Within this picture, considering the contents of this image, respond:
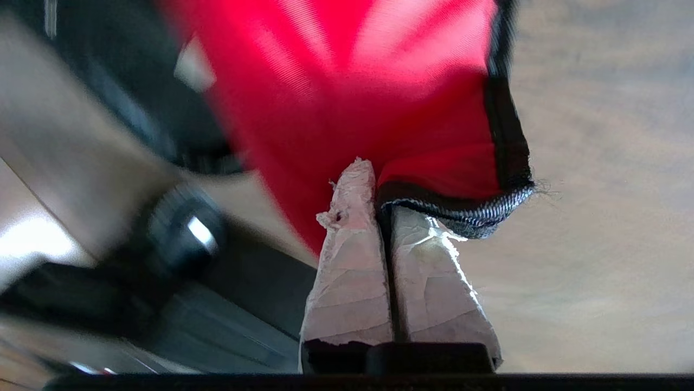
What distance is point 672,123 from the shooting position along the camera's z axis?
32.9 cm

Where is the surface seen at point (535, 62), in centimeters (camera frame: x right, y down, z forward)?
(17.2, -12.4, 32.0)

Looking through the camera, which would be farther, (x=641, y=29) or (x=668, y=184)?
(x=668, y=184)

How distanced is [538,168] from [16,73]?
2.174 ft

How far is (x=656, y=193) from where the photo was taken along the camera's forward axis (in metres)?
0.38

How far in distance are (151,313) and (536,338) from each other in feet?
2.03

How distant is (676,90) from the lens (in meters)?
0.31

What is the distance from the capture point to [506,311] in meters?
0.59

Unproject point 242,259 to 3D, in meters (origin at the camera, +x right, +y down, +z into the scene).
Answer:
(-0.157, 0.091, 0.515)

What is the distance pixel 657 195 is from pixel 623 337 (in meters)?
0.32

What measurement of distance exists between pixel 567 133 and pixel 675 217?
0.575 ft

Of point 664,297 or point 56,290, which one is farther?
point 664,297

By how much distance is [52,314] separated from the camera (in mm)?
341

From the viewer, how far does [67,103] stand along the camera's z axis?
1.547 ft

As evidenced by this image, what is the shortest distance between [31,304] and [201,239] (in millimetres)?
194

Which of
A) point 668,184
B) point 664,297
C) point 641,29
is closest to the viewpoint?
point 641,29

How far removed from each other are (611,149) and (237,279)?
46.7 cm

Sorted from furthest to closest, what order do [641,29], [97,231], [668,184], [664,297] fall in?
1. [97,231]
2. [664,297]
3. [668,184]
4. [641,29]

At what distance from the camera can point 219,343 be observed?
1.169 feet

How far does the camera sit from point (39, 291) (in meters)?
0.36

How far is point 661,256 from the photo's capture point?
0.44 m

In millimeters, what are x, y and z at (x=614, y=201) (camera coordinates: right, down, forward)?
(306, 5, 399)

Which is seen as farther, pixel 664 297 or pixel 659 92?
pixel 664 297
